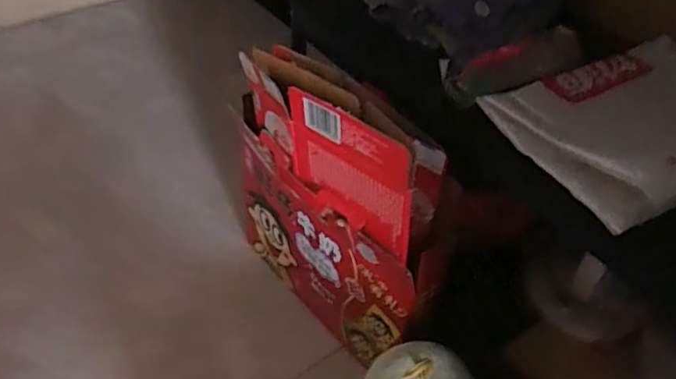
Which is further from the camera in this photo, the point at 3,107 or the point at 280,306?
the point at 3,107

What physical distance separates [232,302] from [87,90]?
0.790 m

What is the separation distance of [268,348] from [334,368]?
0.387ft

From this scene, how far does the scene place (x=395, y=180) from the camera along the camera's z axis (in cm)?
68.4

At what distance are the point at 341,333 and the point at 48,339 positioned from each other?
0.501 m

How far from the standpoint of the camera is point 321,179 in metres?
0.790

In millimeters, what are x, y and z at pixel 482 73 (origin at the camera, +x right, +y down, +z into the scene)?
(186, -149, 773)

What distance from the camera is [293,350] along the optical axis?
998 millimetres

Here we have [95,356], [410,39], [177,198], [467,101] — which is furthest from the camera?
[177,198]

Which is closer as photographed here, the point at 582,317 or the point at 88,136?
the point at 582,317

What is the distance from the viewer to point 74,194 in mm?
1246

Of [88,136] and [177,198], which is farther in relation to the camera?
[88,136]

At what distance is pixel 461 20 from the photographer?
85.1 cm

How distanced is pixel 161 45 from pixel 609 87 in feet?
4.046

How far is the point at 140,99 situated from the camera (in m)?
1.501

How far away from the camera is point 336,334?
3.299 ft

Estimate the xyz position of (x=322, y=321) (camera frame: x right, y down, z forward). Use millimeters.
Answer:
(-26, 227, 1018)

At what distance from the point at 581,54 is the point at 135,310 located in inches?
32.81

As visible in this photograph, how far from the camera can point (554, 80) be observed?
0.766 meters

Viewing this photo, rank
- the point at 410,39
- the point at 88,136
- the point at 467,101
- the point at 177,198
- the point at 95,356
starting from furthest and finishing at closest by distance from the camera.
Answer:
1. the point at 88,136
2. the point at 177,198
3. the point at 95,356
4. the point at 410,39
5. the point at 467,101

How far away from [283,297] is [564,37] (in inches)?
24.37

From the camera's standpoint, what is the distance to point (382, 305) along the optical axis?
840 millimetres

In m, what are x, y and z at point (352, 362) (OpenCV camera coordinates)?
(0.024, 0.285, 0.978)
